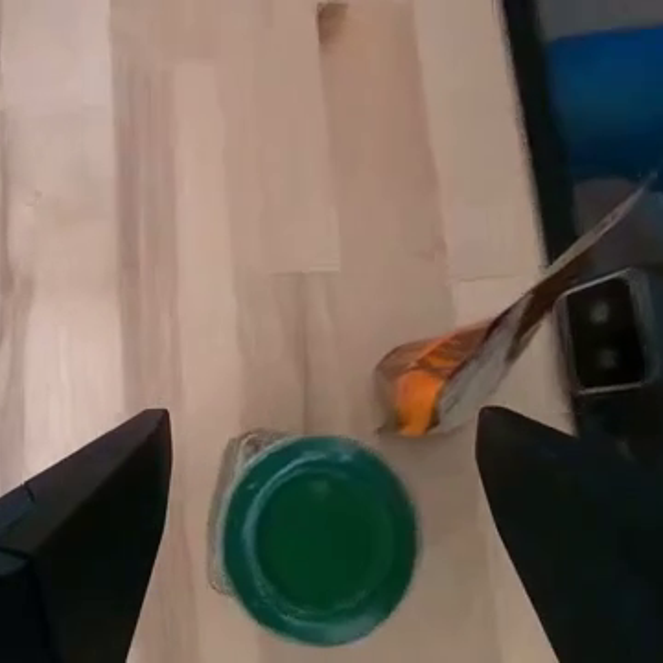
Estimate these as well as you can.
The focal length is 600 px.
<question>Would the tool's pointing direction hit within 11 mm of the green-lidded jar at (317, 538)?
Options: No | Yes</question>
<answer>No</answer>
